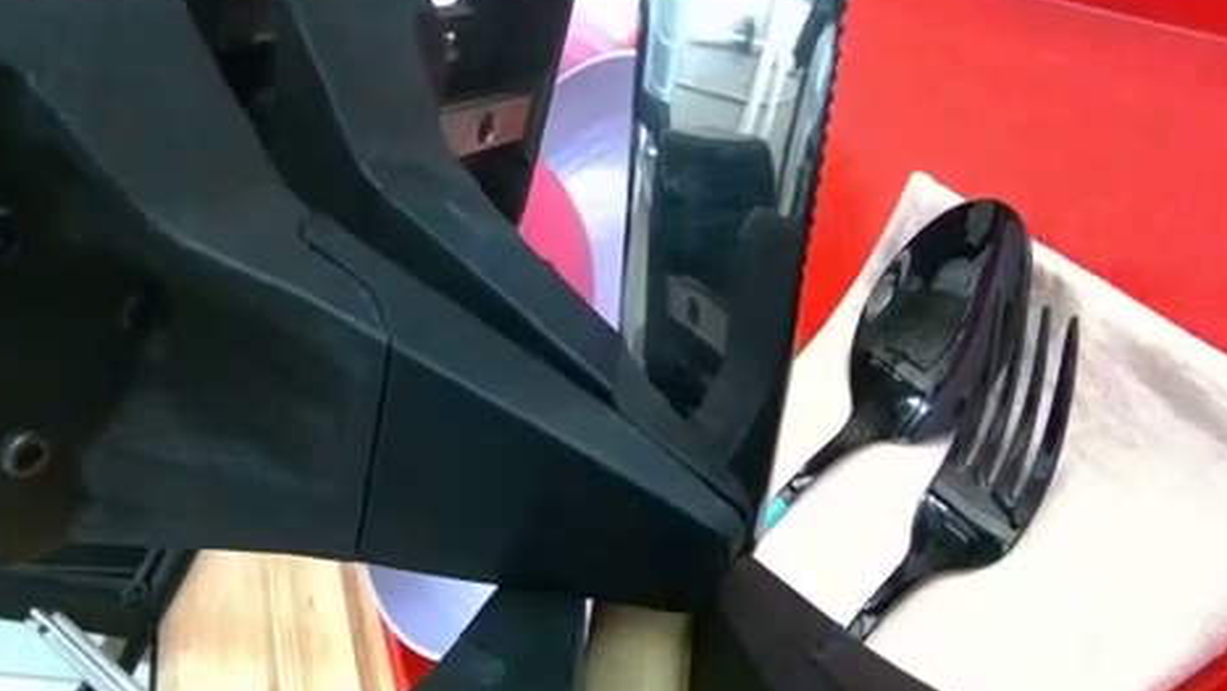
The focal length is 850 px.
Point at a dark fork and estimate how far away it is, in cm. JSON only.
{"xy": [981, 503], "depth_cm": 19.9}
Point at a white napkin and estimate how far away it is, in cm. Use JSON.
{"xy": [1202, 513], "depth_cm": 16.2}
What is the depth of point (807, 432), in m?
0.245
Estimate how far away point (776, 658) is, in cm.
6.8
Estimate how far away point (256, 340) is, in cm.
8.2
